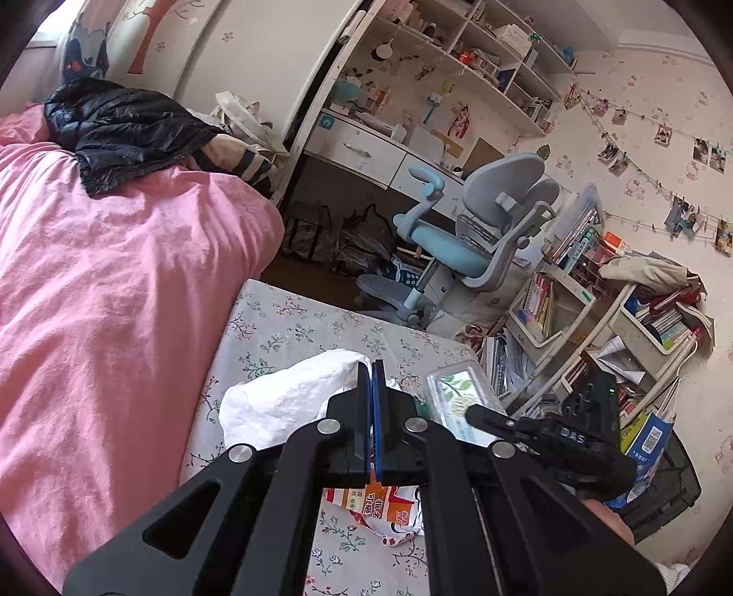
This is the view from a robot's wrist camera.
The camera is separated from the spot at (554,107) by 124.5 centimeters.
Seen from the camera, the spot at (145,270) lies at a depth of 26.0 centimeters.
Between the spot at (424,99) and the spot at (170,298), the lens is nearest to the spot at (170,298).
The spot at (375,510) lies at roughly 22.3 centimeters from the camera.
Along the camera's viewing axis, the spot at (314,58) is 80.9 centimeters out.
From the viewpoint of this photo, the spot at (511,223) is 80.4 centimeters away.
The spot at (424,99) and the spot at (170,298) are 175.2 centimeters apart.
